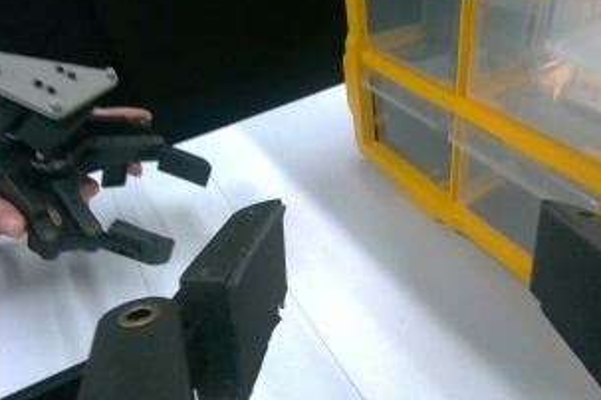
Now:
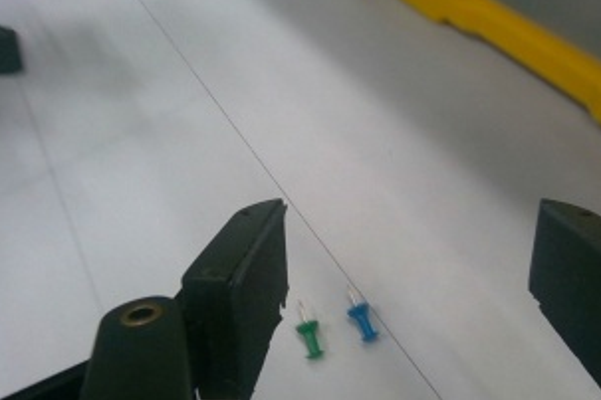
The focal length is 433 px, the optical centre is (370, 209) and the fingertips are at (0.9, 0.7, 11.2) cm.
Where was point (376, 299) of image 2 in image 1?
out of view
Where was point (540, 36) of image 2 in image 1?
[504, 243]
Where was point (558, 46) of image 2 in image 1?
[516, 251]
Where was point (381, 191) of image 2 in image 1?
[398, 348]
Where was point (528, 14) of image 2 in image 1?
[496, 227]
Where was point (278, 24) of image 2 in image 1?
[323, 216]
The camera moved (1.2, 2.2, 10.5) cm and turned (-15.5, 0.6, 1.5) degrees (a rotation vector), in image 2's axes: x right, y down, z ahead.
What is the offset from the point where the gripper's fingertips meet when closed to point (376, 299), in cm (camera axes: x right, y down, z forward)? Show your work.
Match in image 1: out of view, so can't triangulate
Depth ≈ 17.5 cm
Right of the camera = (x − centre x) × depth ÷ focal length = (376 − 370) × 17.5 ÷ 433 = 0.2 cm
Down from the camera = (y − centre y) × depth ÷ focal length = (299 − 209) × 17.5 ÷ 433 = 3.6 cm
From the fingertips = (right, down, depth) − fingertips = (0.2, 3.6, 17.5) − (0.9, 0.7, 11.2) = (-0.7, 2.9, 6.3) cm
Would the fingertips close on that exact spot? no
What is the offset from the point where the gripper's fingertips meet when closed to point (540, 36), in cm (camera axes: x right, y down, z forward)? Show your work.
Match in image 1: (504, 243)
Lens distortion: small
Without the rotation = (504, 243) rotated by (15.5, -0.6, -1.5) degrees = (501, 121)
Parallax in y = 121 − 36 = 85 px
Pixels from centre = 121 − 209 = -88 px
Depth = (focal length × move down − pixels from centre × move ahead) ÷ parallax = (433 × 2.2 − (-88) × 10.5) ÷ 85 = (952.6 − (-924)) ÷ 85 = 1876.6 ÷ 85 = 22.1 cm
Right of the camera = (x − centre x) × depth ÷ focal length = (540 − 370) × 22.1 ÷ 433 = 8.7 cm
Down from the camera = (y − centre y) × depth ÷ focal length = (36 − 209) × 22.1 ÷ 433 = -8.8 cm
From the fingertips = (right, down, depth) − fingertips = (8.7, -8.8, 22.1) − (0.9, 0.7, 11.2) = (7.8, -9.5, 10.9) cm
Would the fingertips close on that exact spot? no
